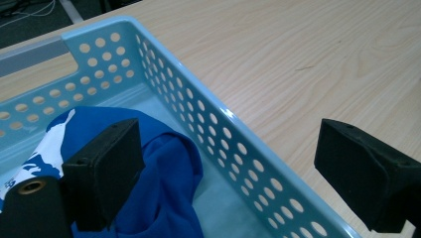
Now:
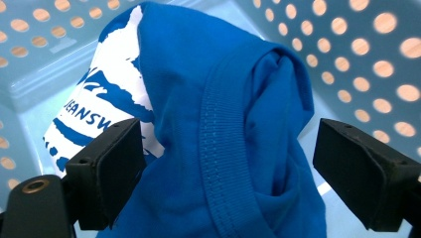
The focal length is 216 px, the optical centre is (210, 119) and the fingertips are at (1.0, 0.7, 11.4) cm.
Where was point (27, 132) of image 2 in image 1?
out of view
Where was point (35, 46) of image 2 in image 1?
out of view
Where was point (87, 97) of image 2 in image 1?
[24, 175]
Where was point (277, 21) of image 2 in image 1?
[186, 112]
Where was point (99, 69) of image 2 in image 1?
[38, 154]
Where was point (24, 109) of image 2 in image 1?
out of view
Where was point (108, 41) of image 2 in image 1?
[50, 132]
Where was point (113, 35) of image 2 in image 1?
[55, 128]
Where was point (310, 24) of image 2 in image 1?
[201, 116]
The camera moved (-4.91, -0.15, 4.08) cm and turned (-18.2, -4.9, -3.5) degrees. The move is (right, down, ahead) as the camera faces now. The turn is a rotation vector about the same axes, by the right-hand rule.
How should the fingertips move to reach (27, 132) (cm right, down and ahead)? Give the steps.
Same point in image 1: out of view, so can't triangulate
Estimated depth ≈ 15.5 cm
Right of the camera ≈ -13.3 cm
Down from the camera ≈ 1.0 cm
From the fingertips = (right, down, depth) − fingertips = (-13.3, 1.0, 15.5) − (1.0, 0.7, 11.4) = (-14.3, 0.3, 4.1) cm
Between the fingers? no
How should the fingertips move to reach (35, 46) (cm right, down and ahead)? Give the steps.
Same point in image 1: out of view, so can't triangulate
Estimated depth ≈ 15.5 cm
Right of the camera ≈ -12.7 cm
Down from the camera ≈ -5.3 cm
From the fingertips = (right, down, depth) − fingertips = (-12.7, -5.3, 15.5) − (1.0, 0.7, 11.4) = (-13.7, -6.0, 4.1) cm
Between the fingers? no
